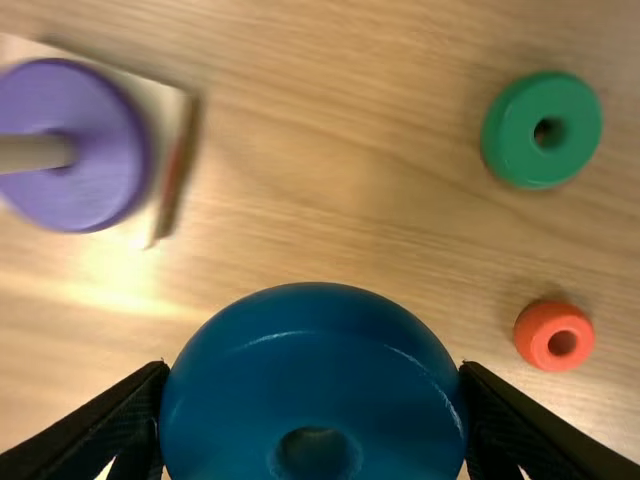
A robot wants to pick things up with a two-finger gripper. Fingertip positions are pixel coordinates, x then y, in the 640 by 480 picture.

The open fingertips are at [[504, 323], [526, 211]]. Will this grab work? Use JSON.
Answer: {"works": false, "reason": "finger_hits_object"}

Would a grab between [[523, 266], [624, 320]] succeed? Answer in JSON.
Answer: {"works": false, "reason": "slips"}

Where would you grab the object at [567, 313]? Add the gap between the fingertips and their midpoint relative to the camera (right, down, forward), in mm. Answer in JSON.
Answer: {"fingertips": [[507, 365], [585, 292]], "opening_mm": 65, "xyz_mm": [143, 55, 238]}

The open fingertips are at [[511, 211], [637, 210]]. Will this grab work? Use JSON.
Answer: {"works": false, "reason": "misses"}

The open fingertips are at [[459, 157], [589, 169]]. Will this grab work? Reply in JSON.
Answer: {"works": true}

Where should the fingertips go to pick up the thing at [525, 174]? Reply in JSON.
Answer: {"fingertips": [[520, 204], [544, 51]]}

